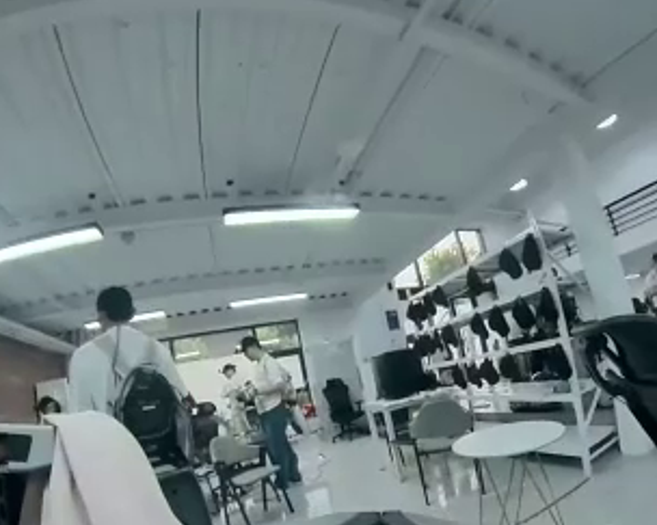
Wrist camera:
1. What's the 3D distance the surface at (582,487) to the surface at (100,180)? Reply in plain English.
The surface at (582,487) and the surface at (100,180) are 13.9 ft apart.
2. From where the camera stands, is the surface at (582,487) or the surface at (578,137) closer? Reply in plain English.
In the comparison between the surface at (582,487) and the surface at (578,137), the closer to the camera is the surface at (582,487).
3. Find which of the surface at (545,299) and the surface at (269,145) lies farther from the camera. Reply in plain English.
Ranking the surface at (545,299) and the surface at (269,145) by depth, the farther comes out as the surface at (269,145).
